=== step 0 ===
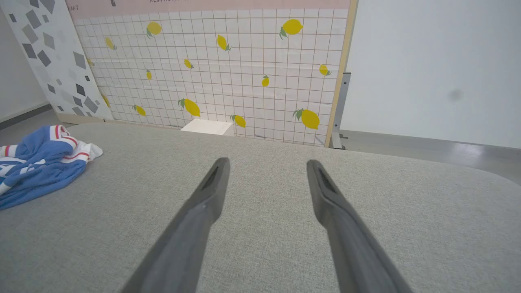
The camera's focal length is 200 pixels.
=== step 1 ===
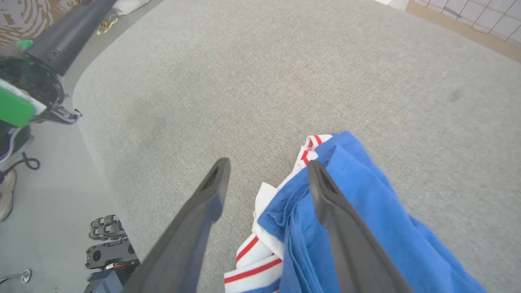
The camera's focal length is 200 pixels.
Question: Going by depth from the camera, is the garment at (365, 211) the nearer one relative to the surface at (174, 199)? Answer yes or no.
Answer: yes

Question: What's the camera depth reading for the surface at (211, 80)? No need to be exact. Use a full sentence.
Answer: The z-distance from the camera to the surface at (211, 80) is 0.29 meters.

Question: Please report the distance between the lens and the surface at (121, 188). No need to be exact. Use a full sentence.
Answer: The surface at (121, 188) has a depth from the camera of 0.27 meters.

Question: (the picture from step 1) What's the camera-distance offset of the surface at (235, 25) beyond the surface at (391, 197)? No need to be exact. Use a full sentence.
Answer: The camera's distance to the surface at (235, 25) is greater than its distance to the surface at (391, 197) by 0.17 meters.

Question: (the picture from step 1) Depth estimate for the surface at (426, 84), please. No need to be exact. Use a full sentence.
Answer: The surface at (426, 84) appears at a camera distance of 0.22 meters.

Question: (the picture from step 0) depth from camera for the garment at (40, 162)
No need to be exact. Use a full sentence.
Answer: Measured from the camera, the garment at (40, 162) is 0.31 meters away.

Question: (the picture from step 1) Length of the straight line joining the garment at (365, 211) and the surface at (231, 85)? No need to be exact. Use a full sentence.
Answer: The surface at (231, 85) lies at a distance from the garment at (365, 211) of about 0.22 meters.

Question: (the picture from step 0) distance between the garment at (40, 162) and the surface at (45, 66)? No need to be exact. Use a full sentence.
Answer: The distance of the garment at (40, 162) from the surface at (45, 66) is about 1.32 meters.

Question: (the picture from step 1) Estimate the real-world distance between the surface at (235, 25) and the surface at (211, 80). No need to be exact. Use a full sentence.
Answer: The vector from the surface at (235, 25) to the surface at (211, 80) has a length of 0.11 meters.

